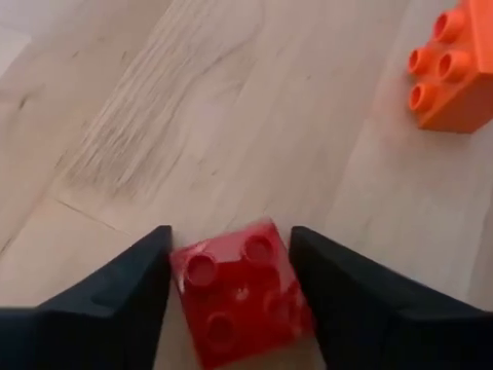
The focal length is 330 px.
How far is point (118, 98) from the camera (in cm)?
12.5
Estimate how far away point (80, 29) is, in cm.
13.7
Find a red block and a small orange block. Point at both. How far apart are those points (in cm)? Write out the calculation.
Red block: pixel (245, 308), depth ≈ 7.8 cm
Small orange block: pixel (467, 67), depth ≈ 9.7 cm
Offset in the image plane ≈ 9.3 cm
Depth offset = 9.7 - 7.8 = 1.9 cm
Total distance = √(offset in the image plane² + depth offset²) = √(9.3² + 1.9²) = 9.5 cm
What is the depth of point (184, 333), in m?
0.098
